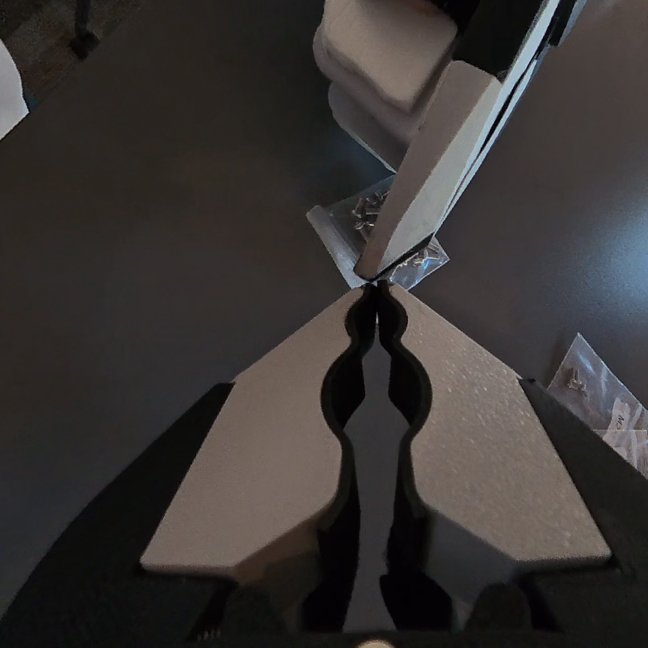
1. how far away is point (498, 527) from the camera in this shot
0.065 m
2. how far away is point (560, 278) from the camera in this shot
0.220 m
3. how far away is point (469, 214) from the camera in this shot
0.202 m
